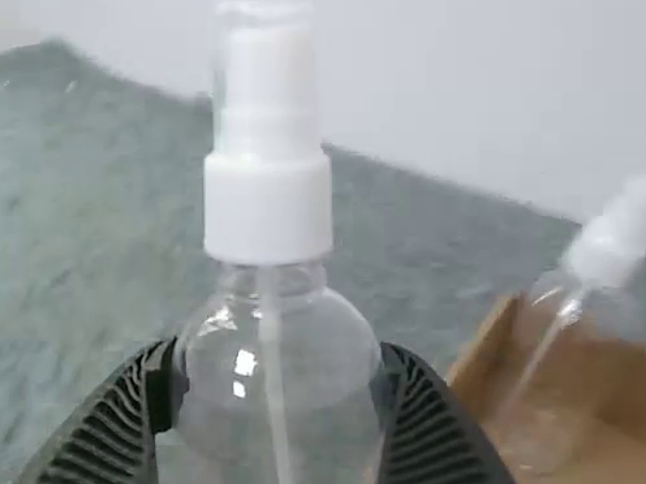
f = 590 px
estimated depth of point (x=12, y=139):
0.501 meters.
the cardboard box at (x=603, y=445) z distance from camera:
0.330 meters.
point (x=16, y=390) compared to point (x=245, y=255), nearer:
Point (x=245, y=255).
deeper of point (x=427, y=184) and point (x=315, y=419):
Point (x=427, y=184).
